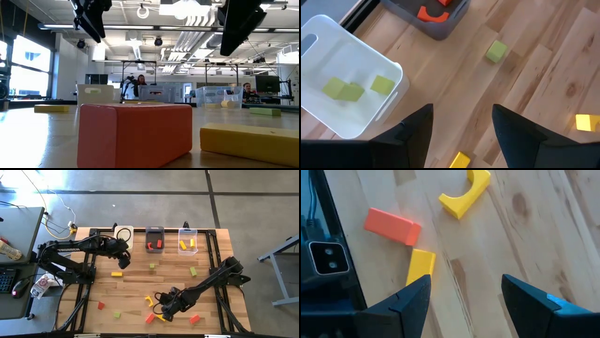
Along the approach vector, what's the offset from the TCP to the white bin at (390,70)? Report lengths in cm. A rough figure will do. Number only.
=> 22
Quick one: lateral offset from the jaws to the white bin at (390,70)? Report lengths in cm. A rough figure will do.
=> left: 14
